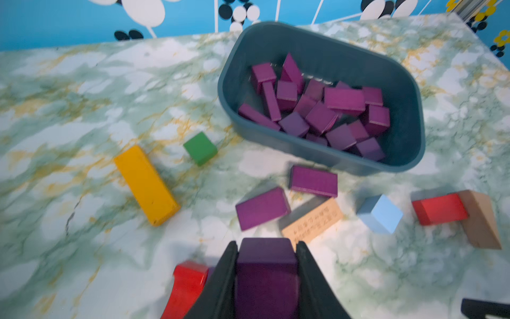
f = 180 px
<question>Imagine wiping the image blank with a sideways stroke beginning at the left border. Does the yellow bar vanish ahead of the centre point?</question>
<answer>yes</answer>
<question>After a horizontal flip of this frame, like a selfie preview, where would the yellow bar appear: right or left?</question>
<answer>right</answer>
